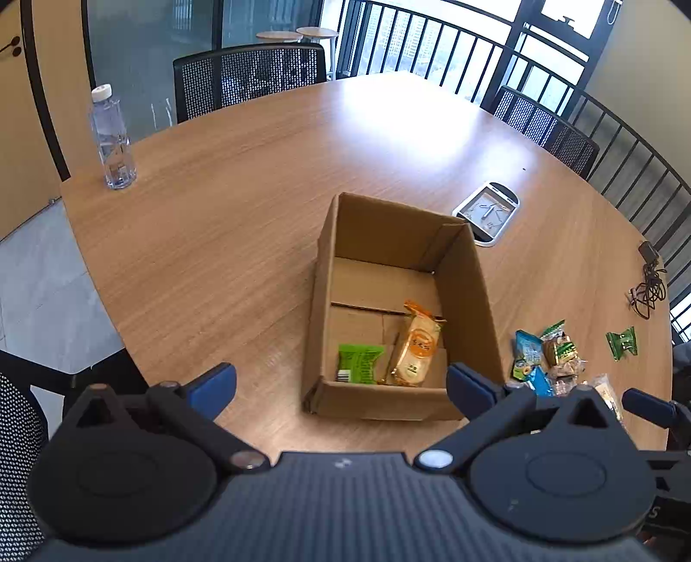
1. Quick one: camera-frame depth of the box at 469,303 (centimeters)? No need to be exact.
31cm
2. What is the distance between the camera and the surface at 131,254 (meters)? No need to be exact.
0.35m
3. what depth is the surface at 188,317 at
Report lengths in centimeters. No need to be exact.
32cm
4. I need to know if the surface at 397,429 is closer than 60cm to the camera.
yes
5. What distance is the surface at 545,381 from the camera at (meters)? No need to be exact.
0.33m
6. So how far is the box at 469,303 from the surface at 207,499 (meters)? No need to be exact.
0.31m
